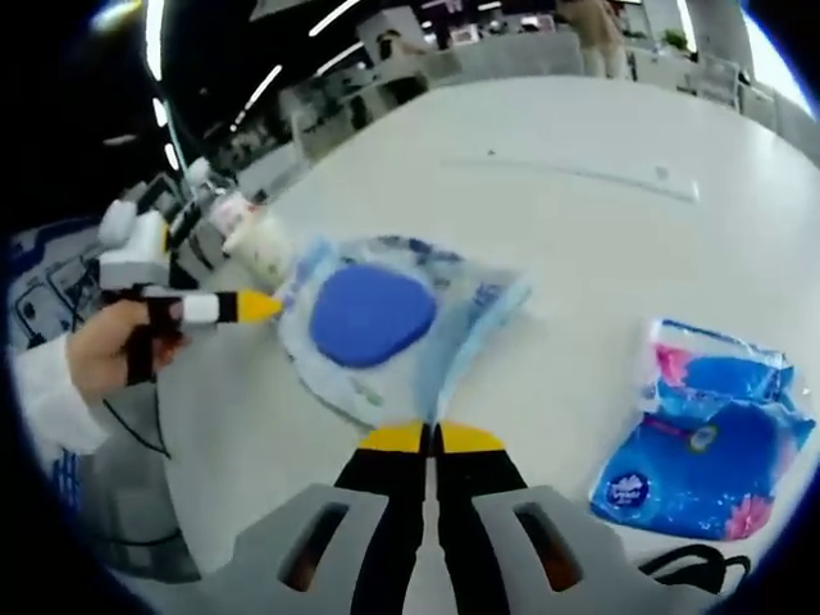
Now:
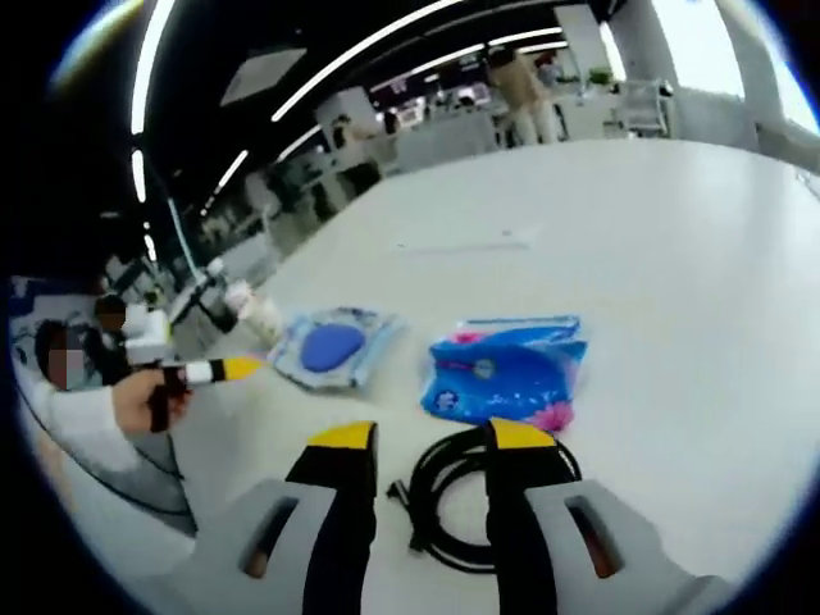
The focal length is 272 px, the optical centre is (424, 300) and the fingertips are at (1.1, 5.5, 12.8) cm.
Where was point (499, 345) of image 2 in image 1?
[738, 402]
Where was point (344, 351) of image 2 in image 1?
[398, 332]
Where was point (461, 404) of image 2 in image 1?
[656, 501]
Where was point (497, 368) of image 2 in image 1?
[719, 439]
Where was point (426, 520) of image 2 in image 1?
out of view
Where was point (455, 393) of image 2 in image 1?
[645, 480]
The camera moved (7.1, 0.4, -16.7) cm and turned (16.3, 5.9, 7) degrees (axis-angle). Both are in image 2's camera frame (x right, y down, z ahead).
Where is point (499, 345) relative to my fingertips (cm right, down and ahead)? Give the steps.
Match in image 1: (738, 402)
Lens distortion: too large to triangulate
Depth by eye ≈ 21.4 cm
Right of the camera ≈ 6.1 cm
Down from the camera ≈ 3.7 cm
Offset = (right, down, depth) - fingertips = (6.1, 3.7, 21.4) - (1.1, 5.5, 12.8) = (5.0, -1.8, 8.6) cm
Between the fingers? no
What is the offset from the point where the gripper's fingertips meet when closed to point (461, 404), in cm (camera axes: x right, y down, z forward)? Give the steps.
Match in image 1: (656, 501)
Lens distortion: too large to triangulate
Depth by eye ≈ 21.2 cm
Right of the camera ≈ 3.1 cm
Down from the camera ≈ 8.6 cm
Offset = (right, down, depth) - fingertips = (3.1, 8.6, 21.2) - (1.1, 5.5, 12.8) = (2.0, 3.1, 8.4) cm
Between the fingers? no
